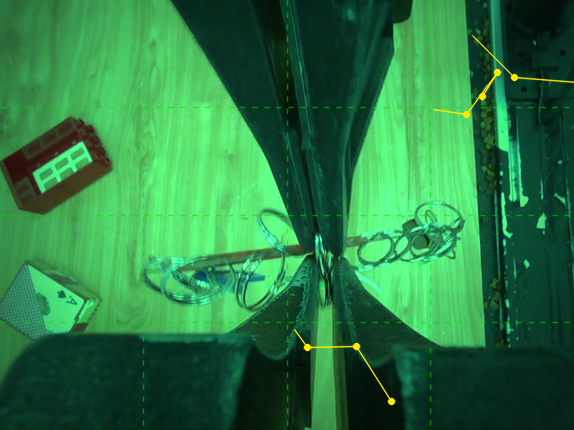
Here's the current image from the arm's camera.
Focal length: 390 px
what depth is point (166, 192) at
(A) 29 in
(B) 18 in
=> (B)
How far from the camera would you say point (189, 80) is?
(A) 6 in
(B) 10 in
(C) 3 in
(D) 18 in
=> (D)
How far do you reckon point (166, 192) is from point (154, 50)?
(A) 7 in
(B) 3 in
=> (A)
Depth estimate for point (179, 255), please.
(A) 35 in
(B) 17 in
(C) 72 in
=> (B)
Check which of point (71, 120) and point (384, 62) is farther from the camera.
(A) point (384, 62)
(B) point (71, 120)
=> (B)
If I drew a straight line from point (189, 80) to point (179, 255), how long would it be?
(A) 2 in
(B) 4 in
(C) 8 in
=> (C)
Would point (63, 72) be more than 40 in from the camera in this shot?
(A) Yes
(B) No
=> (B)
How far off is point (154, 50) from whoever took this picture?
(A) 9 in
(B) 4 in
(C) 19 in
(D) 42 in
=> (C)
